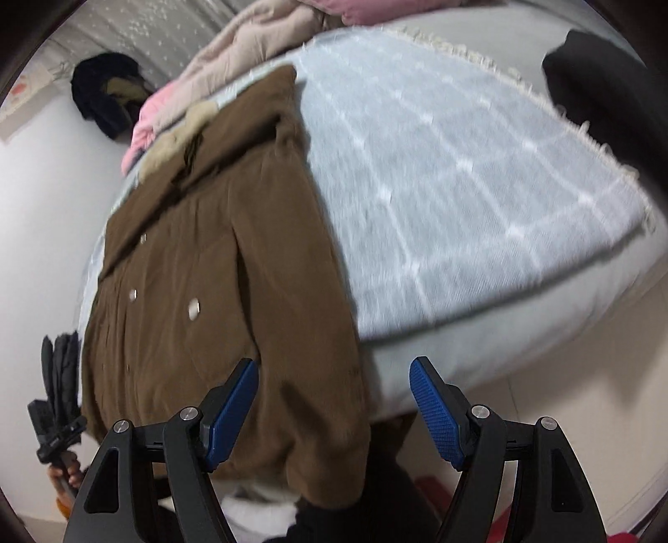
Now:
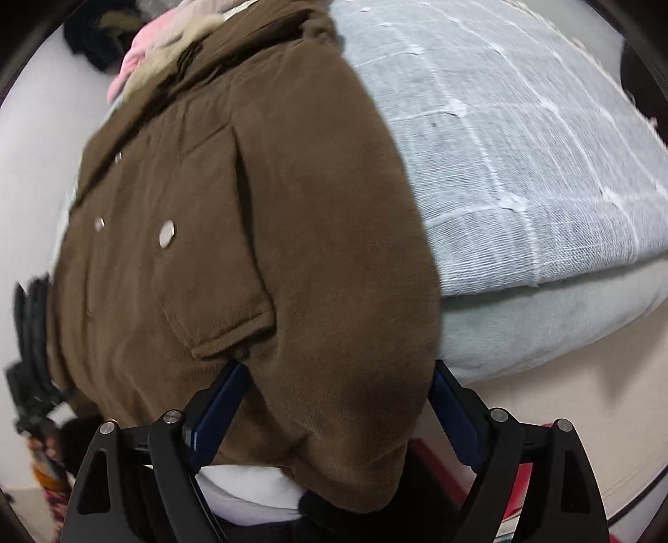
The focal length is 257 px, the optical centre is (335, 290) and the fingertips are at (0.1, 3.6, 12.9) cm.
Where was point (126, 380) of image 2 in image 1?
[163, 411]
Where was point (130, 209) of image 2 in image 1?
[161, 287]
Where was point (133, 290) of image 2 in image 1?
[169, 349]
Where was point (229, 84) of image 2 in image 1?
[227, 187]
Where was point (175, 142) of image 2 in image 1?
[191, 237]
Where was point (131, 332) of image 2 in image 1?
[168, 377]
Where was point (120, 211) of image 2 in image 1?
[152, 289]
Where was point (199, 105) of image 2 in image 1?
[207, 204]
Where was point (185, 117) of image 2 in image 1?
[197, 215]
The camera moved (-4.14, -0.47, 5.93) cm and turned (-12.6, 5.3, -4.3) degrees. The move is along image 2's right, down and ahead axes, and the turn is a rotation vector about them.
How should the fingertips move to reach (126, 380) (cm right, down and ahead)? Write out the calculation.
Match in image 1: (163, 411)
Lens distortion: too large to triangulate
Estimated depth ~ 14.0 cm
Right of the camera ~ -16.1 cm
Down from the camera ~ 7.0 cm
From the fingertips = (right, down, depth) - fingertips = (-16.1, 7.0, 14.0) - (0.1, 3.6, 12.9) = (-16.2, 3.4, 1.1) cm
Between the fingers? no
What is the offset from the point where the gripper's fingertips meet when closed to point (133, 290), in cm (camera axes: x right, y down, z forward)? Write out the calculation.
Match in image 1: (169, 349)
Lens distortion: too large to triangulate
Estimated depth ~ 14.9 cm
Right of the camera ~ -15.1 cm
Down from the camera ~ 0.0 cm
From the fingertips = (right, down, depth) - fingertips = (-15.1, 0.0, 14.9) - (0.1, 3.6, 12.9) = (-15.2, -3.6, 2.0) cm
Between the fingers? no
